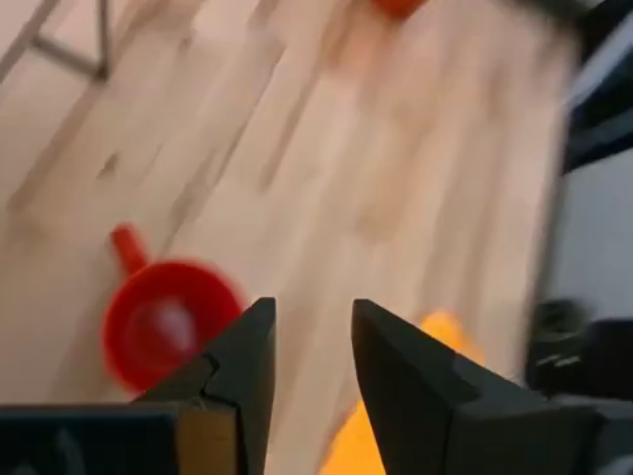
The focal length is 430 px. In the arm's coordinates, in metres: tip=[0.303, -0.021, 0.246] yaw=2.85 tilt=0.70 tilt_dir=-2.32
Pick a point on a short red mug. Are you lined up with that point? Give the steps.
Short red mug: at (174, 305)
Spot straight below the gripper: (181, 346)
Gap right in the image ≈ -0.010 m
Gap up in the image ≈ 0.028 m
Image right, in the arm's axes = (cos(yaw), sin(yaw)) = (cos(2.85), sin(2.85)) = (-0.958, 0.287)
Image up, in the arm's axes = (-sin(yaw), cos(yaw)) = (-0.287, -0.958)
Move = gap right * image right + gap up * image up = -0.010 * (-0.958, 0.287) + 0.028 * (-0.287, -0.958) = (0.002, -0.030) m
New position = tip + move = (0.303, -0.021) + (0.002, -0.030) = (0.305, -0.051) m
Distance to move = sqrt(0.002^2 + (-0.030)^2) = 0.030 m
Lined up (within 0.02 m)? 0.030 >= 0.02, so no
